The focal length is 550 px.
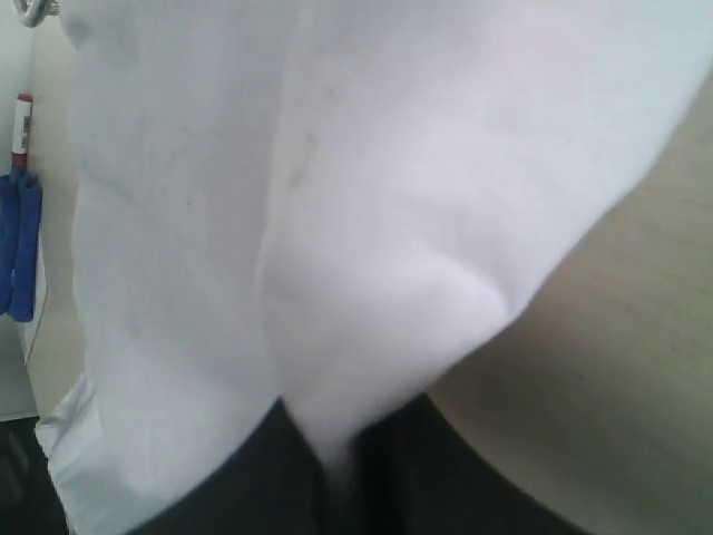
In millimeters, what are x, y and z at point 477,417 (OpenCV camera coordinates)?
(28, 39, 125)

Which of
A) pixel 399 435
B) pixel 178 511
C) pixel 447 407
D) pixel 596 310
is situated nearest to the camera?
pixel 178 511

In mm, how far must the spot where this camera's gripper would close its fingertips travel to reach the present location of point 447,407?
26

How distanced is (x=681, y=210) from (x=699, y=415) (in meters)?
0.034

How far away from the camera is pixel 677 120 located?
0.320ft

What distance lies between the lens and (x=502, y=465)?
0.119 m

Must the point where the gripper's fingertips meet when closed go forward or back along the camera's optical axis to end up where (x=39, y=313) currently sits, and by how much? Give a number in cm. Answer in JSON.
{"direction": "forward", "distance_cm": 42.3}

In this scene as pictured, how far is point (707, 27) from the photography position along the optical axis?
0.095m

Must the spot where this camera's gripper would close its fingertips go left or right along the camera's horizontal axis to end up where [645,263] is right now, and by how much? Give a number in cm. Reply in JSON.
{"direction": "right", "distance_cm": 5.2}

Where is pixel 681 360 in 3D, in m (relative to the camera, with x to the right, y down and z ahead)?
(0.055, 0.019, 0.093)

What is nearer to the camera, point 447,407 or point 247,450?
point 247,450

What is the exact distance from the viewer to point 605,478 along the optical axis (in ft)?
0.334

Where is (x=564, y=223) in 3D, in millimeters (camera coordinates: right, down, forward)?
(42, -4, 110)

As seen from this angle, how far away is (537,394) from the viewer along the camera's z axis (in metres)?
0.113

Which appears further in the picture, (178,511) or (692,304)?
(692,304)

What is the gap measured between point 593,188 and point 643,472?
5.2 cm

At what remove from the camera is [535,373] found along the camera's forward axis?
0.114 metres

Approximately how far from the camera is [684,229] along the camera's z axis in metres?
0.093

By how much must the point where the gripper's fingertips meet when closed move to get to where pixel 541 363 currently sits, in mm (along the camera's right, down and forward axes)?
(39, -7, -7)

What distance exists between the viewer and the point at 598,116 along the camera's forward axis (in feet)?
0.350

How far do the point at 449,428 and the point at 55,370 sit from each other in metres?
0.485

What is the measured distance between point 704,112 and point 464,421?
7.9 centimetres

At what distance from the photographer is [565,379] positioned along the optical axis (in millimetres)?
109

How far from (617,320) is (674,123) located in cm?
3.7

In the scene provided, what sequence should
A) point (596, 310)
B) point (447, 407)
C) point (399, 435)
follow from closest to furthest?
point (399, 435)
point (596, 310)
point (447, 407)

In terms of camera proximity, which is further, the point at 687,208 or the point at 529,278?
the point at 529,278
